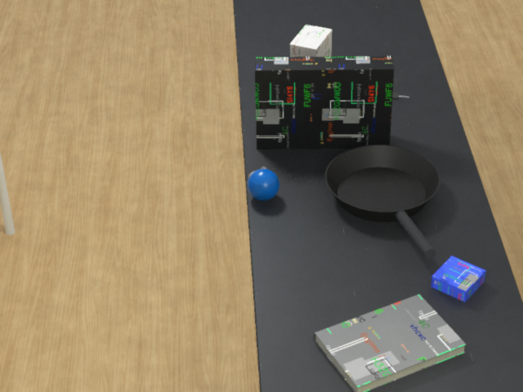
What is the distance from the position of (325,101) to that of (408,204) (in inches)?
11.61

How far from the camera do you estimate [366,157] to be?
2.56 meters

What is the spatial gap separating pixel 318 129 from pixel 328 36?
251mm

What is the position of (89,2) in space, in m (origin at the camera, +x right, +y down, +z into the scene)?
(-0.717, -0.806, 4.922)

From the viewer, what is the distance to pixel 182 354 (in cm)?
325.3

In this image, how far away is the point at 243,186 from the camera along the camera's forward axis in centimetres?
387.2

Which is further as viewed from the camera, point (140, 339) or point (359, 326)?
point (140, 339)

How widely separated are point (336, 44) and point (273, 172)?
0.66 meters

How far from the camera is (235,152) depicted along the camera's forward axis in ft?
13.22

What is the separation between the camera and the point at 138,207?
3.79 meters

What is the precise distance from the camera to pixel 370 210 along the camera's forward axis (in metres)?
2.38

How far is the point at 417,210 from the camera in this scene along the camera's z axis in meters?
2.42

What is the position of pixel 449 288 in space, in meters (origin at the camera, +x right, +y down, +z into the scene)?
(0.354, 0.175, 2.226)

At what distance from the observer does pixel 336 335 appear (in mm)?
2124

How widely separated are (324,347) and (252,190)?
18.07 inches

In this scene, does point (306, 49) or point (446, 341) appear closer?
point (446, 341)

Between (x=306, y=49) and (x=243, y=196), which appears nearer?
(x=306, y=49)

